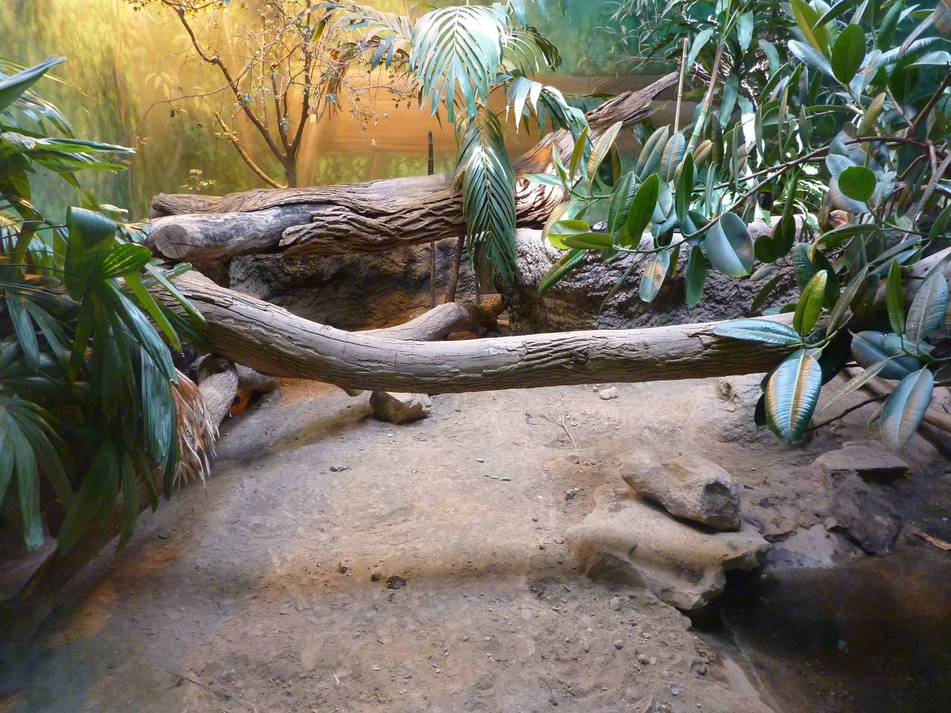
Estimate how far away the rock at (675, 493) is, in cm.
170.7
